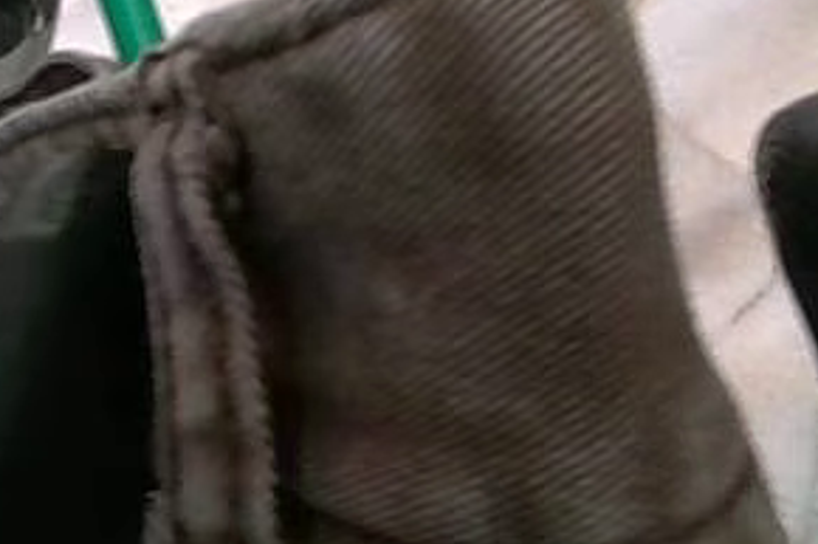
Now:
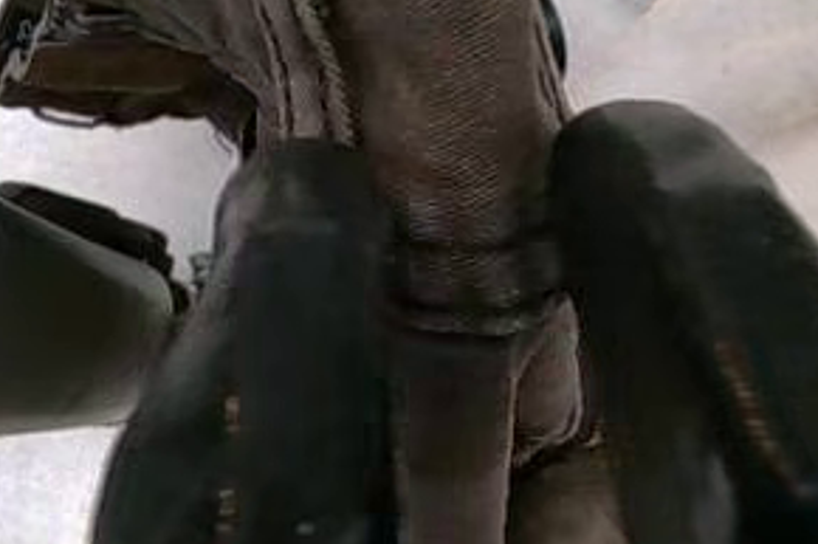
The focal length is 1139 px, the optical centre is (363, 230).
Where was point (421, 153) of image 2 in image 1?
moved
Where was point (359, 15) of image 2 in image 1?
moved
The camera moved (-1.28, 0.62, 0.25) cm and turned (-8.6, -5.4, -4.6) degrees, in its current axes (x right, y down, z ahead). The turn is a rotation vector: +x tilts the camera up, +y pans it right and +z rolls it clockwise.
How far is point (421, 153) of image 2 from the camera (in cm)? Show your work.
Same point in image 1: it moved, so can't triangulate
Depth ≈ 9.4 cm
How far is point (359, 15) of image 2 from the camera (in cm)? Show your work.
Same point in image 1: it moved, so can't triangulate
Depth ≈ 9.0 cm
